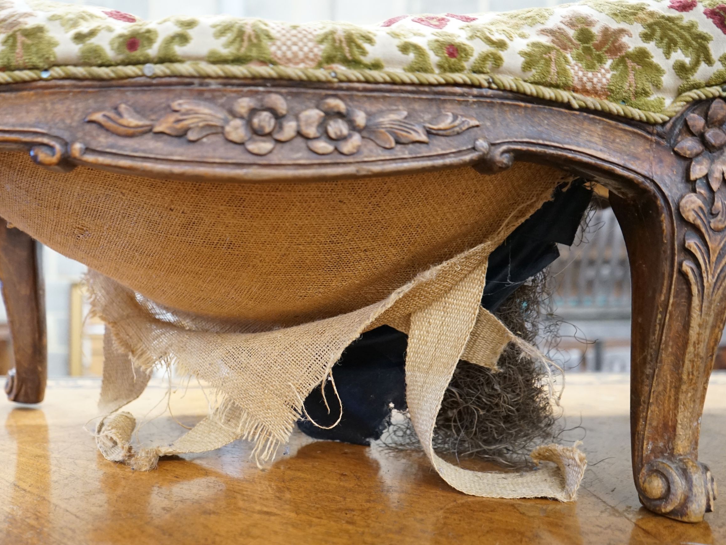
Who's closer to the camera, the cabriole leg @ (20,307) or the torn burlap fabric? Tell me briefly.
The torn burlap fabric, by the look of it.
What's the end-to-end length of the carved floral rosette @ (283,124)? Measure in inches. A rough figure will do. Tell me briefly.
Somewhere around 7 inches.
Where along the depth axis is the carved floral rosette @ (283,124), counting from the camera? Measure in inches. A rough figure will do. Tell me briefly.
I'd estimate 20 inches.
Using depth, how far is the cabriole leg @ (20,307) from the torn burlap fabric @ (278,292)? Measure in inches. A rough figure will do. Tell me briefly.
Roughly 11 inches.
